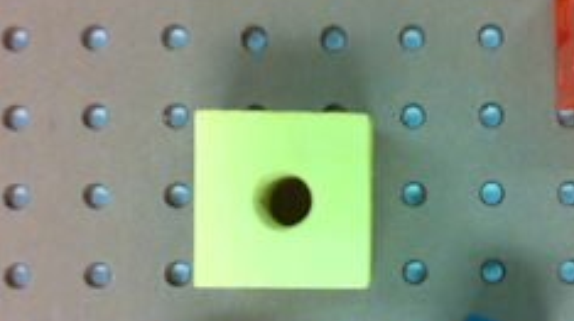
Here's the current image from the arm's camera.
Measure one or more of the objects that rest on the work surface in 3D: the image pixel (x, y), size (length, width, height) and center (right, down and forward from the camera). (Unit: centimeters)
- yellow cube block: [283, 199]; [5.0, 4.8, 3.2]; [0.2, 1.3, 22.9] cm

